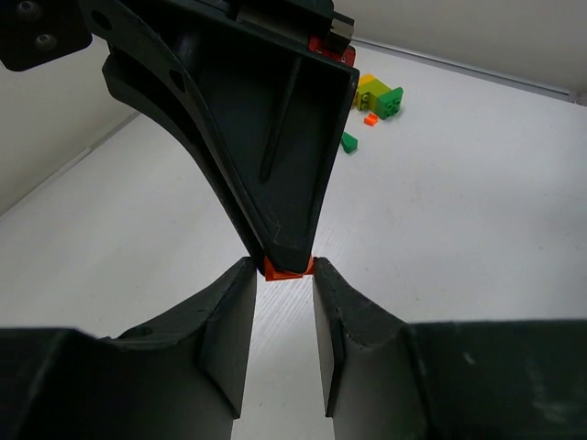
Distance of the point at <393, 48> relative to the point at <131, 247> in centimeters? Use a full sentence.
The distance separating the point at <131, 247> and the point at <393, 48> is roughly 62.0cm.
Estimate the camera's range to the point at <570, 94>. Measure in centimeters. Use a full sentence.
The point at <570, 94> sits 61.0cm from the camera.
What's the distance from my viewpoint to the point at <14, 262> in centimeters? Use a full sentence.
From the lens, the point at <14, 262> is about 44.4cm away.
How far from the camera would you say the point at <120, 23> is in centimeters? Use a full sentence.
The point at <120, 23> has a depth from the camera of 12.2cm.
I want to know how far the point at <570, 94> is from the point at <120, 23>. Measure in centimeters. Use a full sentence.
The distance separating the point at <570, 94> and the point at <120, 23> is roughly 73.8cm.
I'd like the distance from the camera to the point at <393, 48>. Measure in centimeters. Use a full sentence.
The point at <393, 48> is at a depth of 71.9cm.
